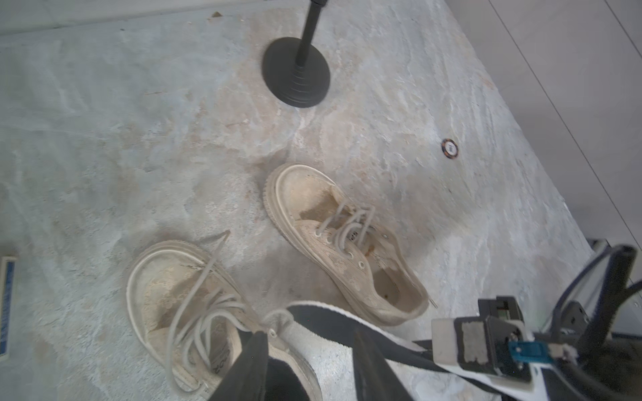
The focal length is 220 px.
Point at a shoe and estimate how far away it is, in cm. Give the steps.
Pixel: (333, 231)
Edge pixels: (277, 168), (417, 316)
Span in the image = √((417 - 277)² + (316 - 168)²) = 204 px
True span ≈ 22.6 cm
Depth = focal length · true span / span in the image = 220 · 22.6 / 204 = 24.4 cm
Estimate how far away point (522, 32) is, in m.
0.502
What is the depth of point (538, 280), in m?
0.436
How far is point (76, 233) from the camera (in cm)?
23.0
